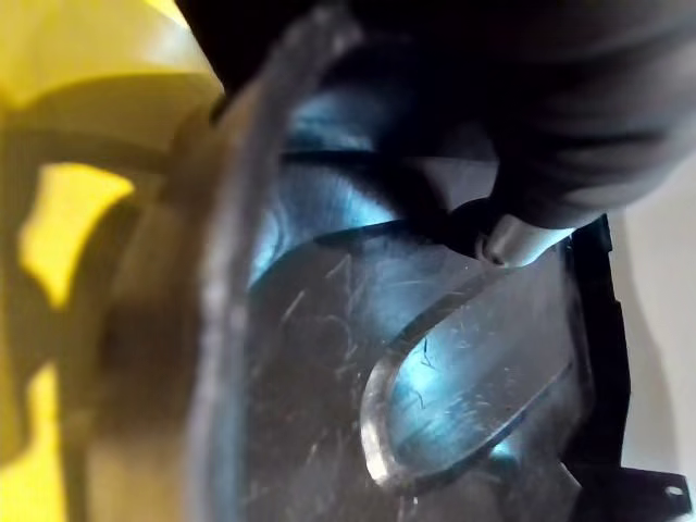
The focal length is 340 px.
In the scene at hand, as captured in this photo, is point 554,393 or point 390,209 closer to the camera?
point 390,209

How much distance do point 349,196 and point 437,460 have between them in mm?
83

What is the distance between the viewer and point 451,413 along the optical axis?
0.359 feet

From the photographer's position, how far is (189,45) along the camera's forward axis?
0.217 feet

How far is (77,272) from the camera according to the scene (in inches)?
2.19

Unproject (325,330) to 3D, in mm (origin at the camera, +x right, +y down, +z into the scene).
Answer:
(-8, 12, 81)

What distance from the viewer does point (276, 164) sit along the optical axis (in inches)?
2.75

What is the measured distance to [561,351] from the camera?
15.7 cm

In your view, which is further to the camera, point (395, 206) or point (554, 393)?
point (554, 393)

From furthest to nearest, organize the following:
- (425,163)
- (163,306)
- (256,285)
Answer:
(425,163), (256,285), (163,306)

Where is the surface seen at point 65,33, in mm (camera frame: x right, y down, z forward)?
(-64, -54, 71)

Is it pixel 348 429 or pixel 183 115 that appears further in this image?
pixel 348 429

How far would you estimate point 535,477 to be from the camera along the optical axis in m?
0.13

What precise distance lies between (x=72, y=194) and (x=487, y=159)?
0.341ft

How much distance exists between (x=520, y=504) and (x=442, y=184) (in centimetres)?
11.7

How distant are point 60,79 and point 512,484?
0.568ft

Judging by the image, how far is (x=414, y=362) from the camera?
10.0 cm

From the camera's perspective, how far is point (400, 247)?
9.5 cm

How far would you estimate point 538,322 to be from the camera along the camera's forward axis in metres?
0.14

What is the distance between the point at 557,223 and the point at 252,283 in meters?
0.06

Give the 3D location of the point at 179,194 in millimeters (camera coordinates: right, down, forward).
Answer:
(-28, -14, 52)

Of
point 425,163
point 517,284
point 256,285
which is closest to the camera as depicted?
point 256,285

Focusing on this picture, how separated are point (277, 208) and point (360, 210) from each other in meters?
0.02
